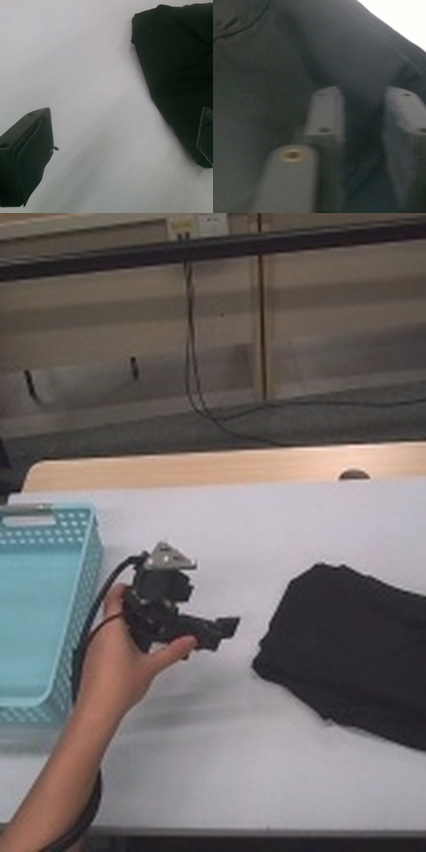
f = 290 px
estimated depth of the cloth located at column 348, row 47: 16 cm
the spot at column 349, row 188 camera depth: 12 cm
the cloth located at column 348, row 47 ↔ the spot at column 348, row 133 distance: 5 cm
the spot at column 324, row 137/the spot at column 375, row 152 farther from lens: the spot at column 375, row 152
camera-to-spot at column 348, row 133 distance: 14 cm
